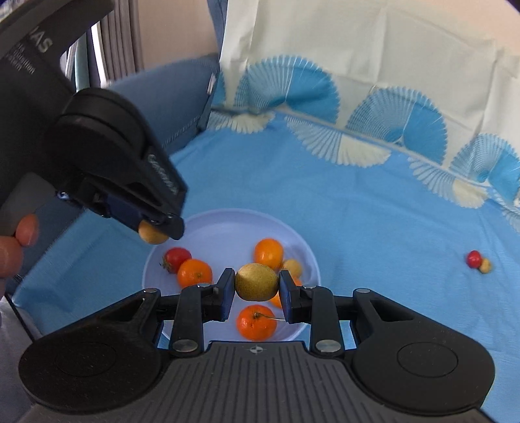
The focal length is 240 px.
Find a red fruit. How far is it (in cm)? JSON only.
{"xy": [177, 257], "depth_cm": 26.3}
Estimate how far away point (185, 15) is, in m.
0.619
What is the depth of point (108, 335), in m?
0.054
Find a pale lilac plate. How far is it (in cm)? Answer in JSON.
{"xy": [227, 225], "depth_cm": 32.2}
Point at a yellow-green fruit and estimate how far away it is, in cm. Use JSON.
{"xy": [256, 282], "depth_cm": 12.6}
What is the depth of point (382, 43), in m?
0.391
